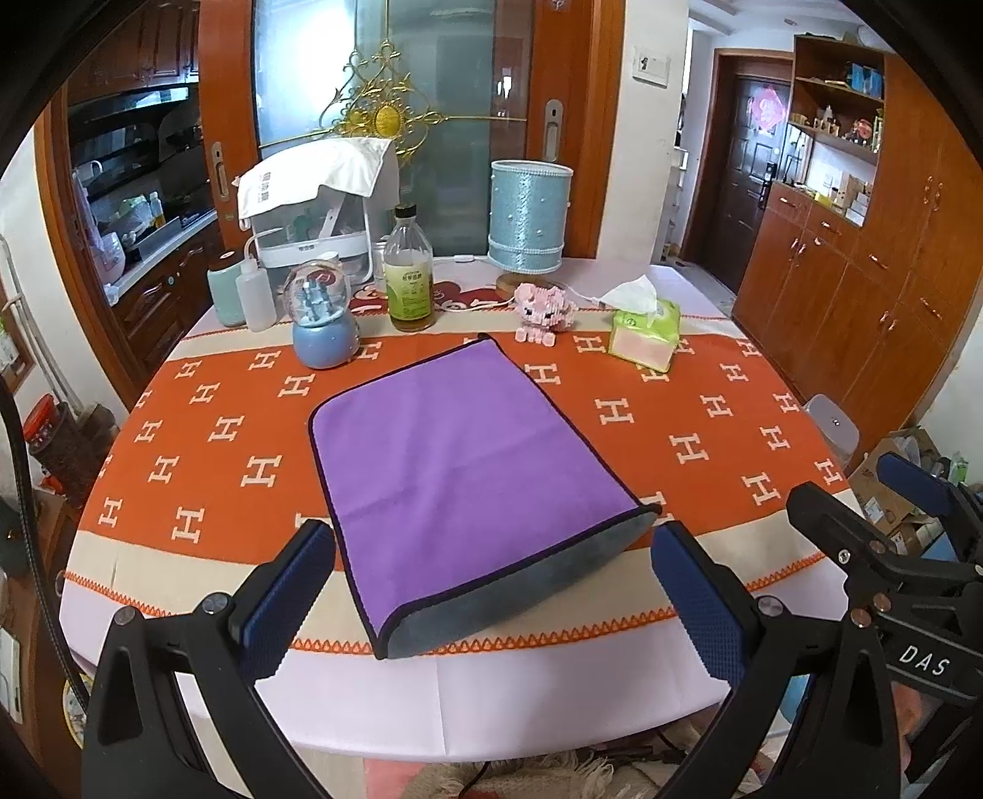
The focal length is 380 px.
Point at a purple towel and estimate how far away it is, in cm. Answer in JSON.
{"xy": [456, 455], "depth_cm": 40.9}
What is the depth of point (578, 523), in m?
0.36
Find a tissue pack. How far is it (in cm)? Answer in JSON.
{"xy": [645, 328], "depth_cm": 51.0}
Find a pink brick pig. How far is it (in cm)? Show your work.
Position in the image: (542, 310)
Edge pixels: (539, 343), (546, 288)
Apparent span = √((546 − 539)² + (343 − 288)²) = 55 px
Actual span ≈ 8.5 cm
Depth = focal length × actual span ÷ apparent span = 380 × 8.5 ÷ 55 = 58.7 cm
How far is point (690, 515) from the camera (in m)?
0.36
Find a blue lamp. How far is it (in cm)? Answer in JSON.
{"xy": [529, 210], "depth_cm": 53.1}
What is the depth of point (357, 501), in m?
0.36
